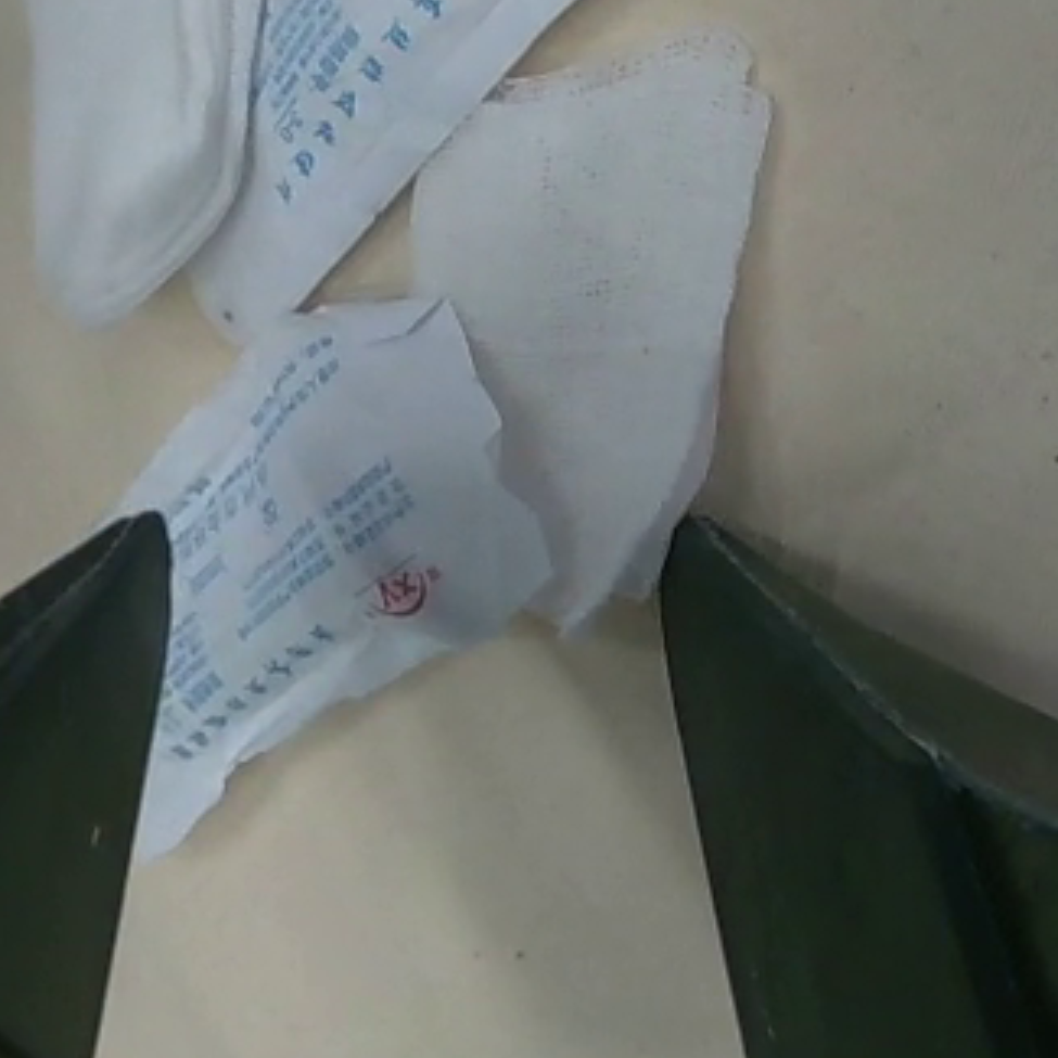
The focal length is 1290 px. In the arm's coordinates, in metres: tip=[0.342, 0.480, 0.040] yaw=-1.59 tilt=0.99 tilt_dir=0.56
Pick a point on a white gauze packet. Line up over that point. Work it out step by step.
White gauze packet: at (353, 542)
Spot straight below the gripper: (473, 529)
Gap right in the image ≈ -0.018 m
Gap up in the image ≈ -0.003 m
Image right, in the arm's axes = (cos(yaw), sin(yaw)) = (cos(-1.59), sin(-1.59)) = (-0.019, -1.000)
Image up, in the arm's axes = (-sin(yaw), cos(yaw)) = (1.000, -0.019)
Move = gap right * image right + gap up * image up = -0.018 * (-0.019, -1.000) + (-0.003) * (1.000, -0.019) = (-0.003, 0.018) m
Target = tip + move = (0.342, 0.480) + (-0.003, 0.018) = (0.339, 0.498) m
Distance to move = sqrt((-0.003)^2 + 0.018^2) = 0.018 m
Lined up already (within 0.02 m)? 0.018 < 0.02, so yes
